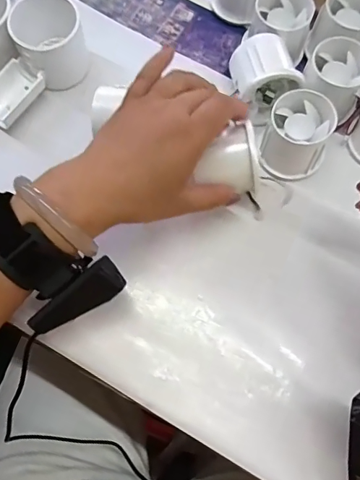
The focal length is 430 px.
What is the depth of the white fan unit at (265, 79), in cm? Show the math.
Opposite edges: (232, 54), (269, 115)
True size: about 6.1 cm
Size in the image = sqrt((269 - 232)^2 + (115 - 54)^2) = 71 px
Distance from the camera = focal length * true size / size in the image = 430 * 6.1 / 71 = 36.9 cm
